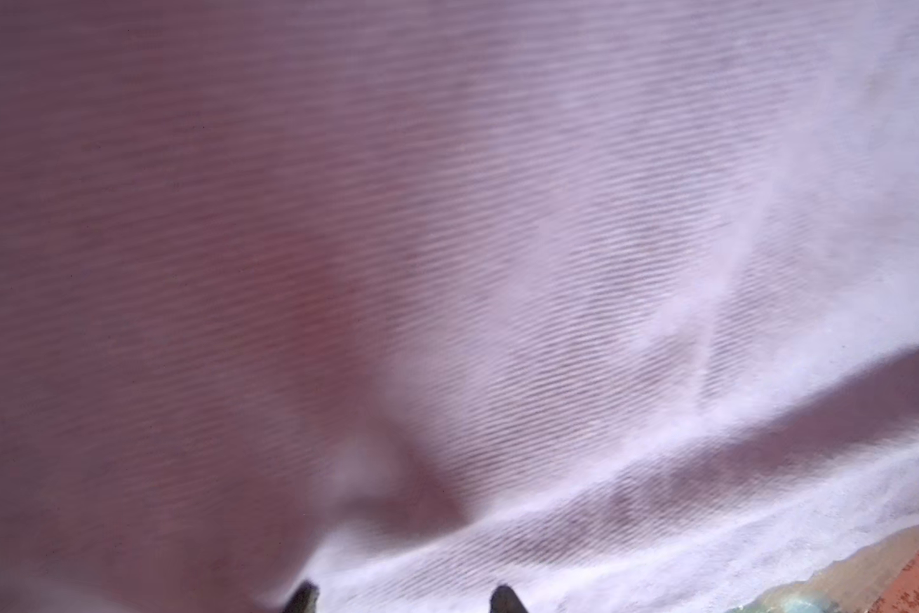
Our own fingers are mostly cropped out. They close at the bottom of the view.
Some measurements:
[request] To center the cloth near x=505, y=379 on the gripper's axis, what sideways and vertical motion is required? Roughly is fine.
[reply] You'd move 2 centimeters to the right and 5 centimeters up.
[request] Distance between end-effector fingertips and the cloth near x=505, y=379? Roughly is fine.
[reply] It's 5 centimeters.
